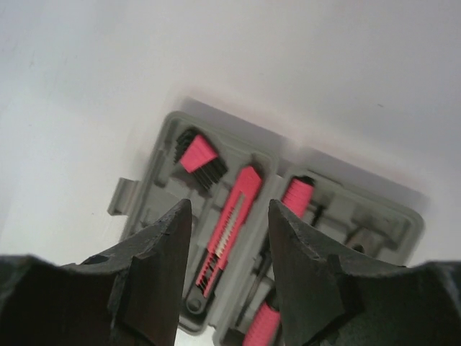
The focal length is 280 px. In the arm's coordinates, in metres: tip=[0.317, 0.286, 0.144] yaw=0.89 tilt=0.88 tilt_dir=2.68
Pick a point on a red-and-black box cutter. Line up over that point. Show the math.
Red-and-black box cutter: pixel (241, 191)
Going straight down, the gripper lands at: (261, 185)
Error right in the image ≈ -0.020 m
Error up in the image ≈ -0.007 m
Image right, in the arm's axes = (cos(yaw), sin(yaw)) = (cos(0.89), sin(0.89)) = (0.629, 0.777)
Image up, in the arm's axes = (-sin(yaw), cos(yaw)) = (-0.777, 0.629)
Move = error right × image right + error up × image up = -0.020 × (0.629, 0.777) + (-0.007) × (-0.777, 0.629) = (-0.007, -0.020) m
New position = tip + move = (0.317, 0.286) + (-0.007, -0.020) = (0.310, 0.266) m
Length of the move = √((-0.007)² + (-0.020)²) = 0.021 m
Lined up before moving (within 0.02 m)? 0.021 ≥ 0.02, so no
